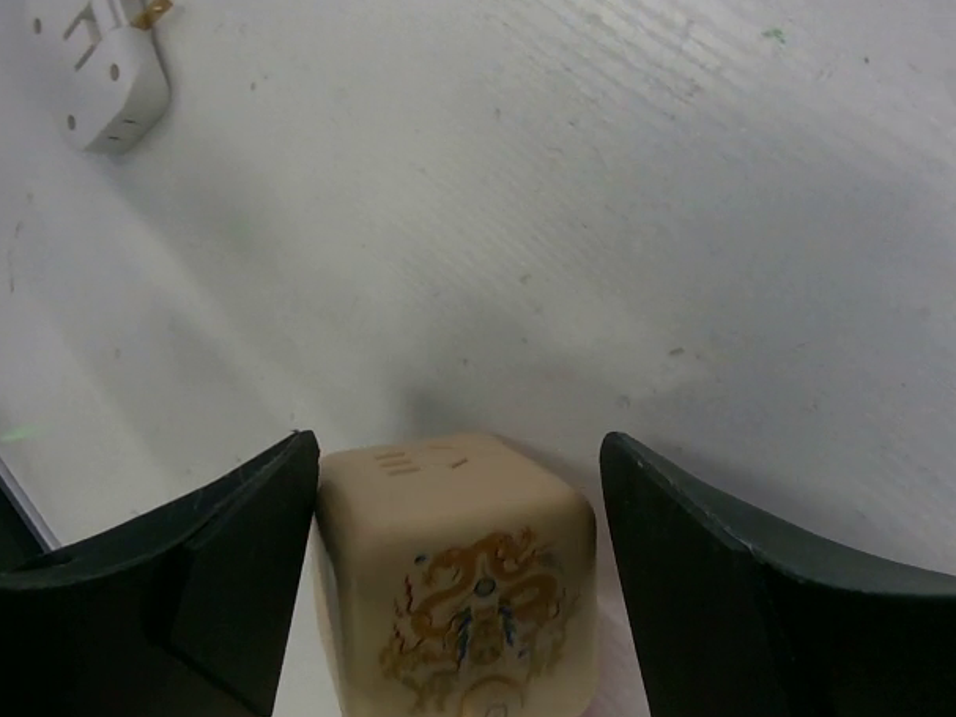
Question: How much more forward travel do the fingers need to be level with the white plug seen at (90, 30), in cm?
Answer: 15.5 cm

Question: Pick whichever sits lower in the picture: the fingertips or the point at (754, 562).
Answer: the point at (754, 562)

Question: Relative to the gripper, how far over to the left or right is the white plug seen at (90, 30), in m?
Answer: 0.135 m left

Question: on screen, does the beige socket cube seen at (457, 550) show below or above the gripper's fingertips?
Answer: below

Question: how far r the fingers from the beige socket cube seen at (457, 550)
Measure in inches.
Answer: 1.4 in

